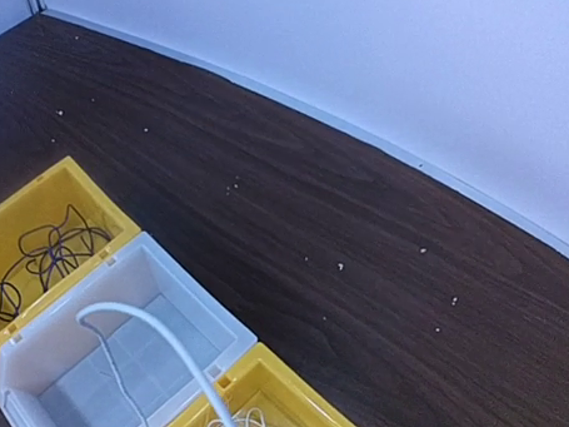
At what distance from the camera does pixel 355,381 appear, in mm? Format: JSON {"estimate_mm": 321}
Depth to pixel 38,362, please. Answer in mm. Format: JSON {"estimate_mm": 266}
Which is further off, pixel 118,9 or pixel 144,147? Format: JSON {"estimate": "pixel 118,9"}
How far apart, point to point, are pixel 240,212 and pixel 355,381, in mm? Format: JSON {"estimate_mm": 194}
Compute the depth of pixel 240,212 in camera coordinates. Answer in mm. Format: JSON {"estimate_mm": 417}
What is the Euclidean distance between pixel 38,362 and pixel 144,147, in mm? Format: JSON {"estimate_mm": 275}
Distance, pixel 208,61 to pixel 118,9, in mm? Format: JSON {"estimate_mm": 215}
